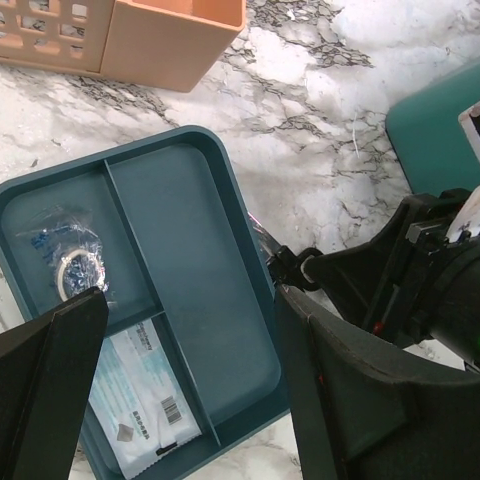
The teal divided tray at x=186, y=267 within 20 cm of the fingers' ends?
Yes
